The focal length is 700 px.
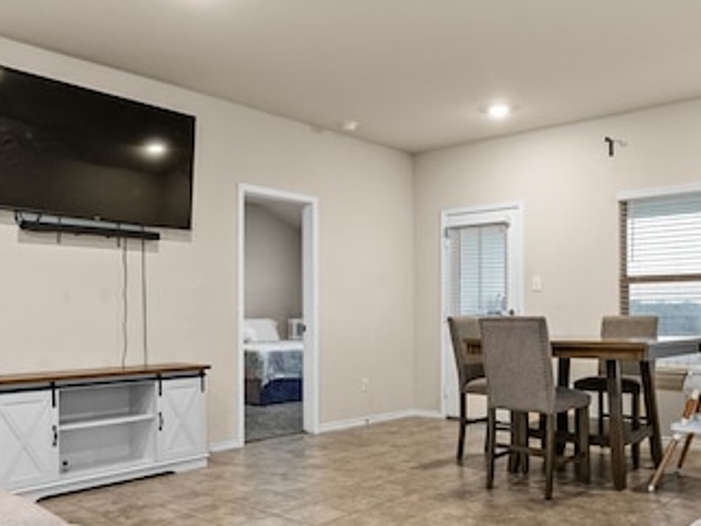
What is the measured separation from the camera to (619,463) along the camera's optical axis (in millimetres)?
3756

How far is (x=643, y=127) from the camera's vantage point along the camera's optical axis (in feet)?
18.1

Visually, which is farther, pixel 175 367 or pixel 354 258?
pixel 354 258

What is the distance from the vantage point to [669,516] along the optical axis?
327 cm

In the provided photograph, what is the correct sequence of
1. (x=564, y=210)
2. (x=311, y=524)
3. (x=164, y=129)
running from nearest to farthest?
(x=311, y=524) → (x=164, y=129) → (x=564, y=210)

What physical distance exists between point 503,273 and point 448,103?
5.51ft

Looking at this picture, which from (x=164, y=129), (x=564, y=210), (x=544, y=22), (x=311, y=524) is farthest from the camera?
(x=564, y=210)

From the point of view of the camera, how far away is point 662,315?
531 cm

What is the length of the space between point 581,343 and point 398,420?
9.79ft

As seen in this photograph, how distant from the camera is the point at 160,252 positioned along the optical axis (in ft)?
16.0

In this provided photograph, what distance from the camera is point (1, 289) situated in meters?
4.11

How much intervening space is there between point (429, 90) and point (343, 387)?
8.54 ft

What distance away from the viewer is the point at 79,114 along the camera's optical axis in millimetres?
4364

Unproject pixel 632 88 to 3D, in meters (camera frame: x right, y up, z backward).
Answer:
(1.97, 1.20, -5.01)

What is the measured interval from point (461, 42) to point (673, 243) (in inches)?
93.8

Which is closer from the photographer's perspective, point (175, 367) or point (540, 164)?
point (175, 367)

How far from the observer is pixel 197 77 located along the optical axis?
4.87 m

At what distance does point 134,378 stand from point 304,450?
146 cm

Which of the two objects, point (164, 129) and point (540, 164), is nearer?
point (164, 129)

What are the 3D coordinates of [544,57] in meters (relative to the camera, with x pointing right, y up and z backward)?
(1.20, 1.25, -4.45)

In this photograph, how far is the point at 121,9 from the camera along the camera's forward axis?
3.81m

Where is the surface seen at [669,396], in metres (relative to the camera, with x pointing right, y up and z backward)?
(2.44, -1.02, -5.23)

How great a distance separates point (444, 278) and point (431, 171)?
106cm
